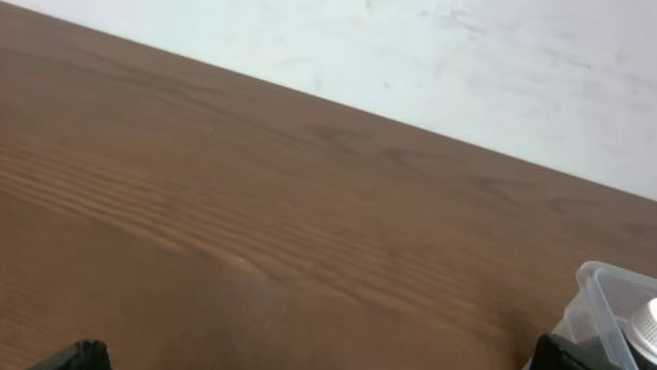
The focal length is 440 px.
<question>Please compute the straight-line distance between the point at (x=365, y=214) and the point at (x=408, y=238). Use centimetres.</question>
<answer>Roughly 4.7 centimetres in a straight line.</answer>
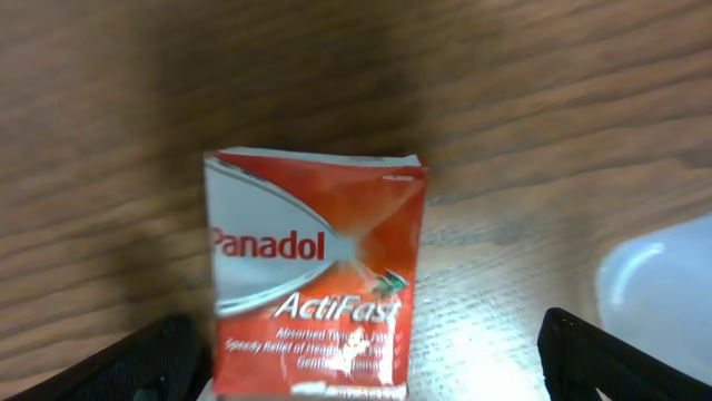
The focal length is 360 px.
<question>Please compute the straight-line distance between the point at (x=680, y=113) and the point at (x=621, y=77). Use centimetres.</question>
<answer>Roughly 2.8 centimetres in a straight line.</answer>
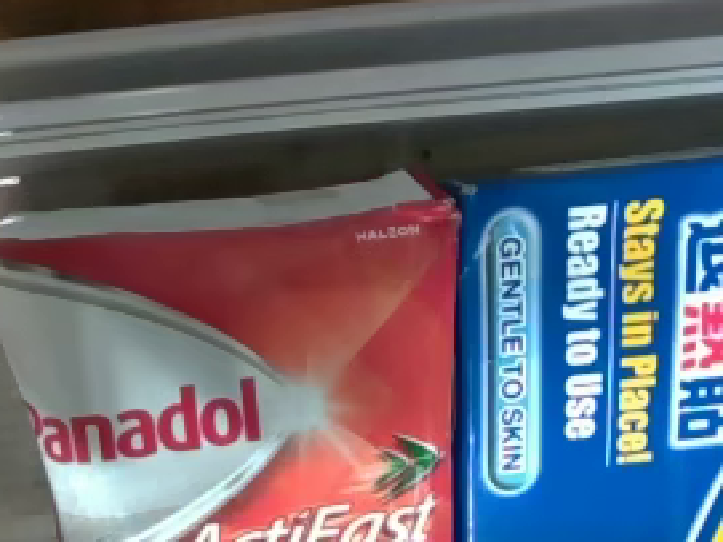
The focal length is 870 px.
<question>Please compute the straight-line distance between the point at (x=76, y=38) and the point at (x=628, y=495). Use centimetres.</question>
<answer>Roughly 12.0 centimetres in a straight line.</answer>
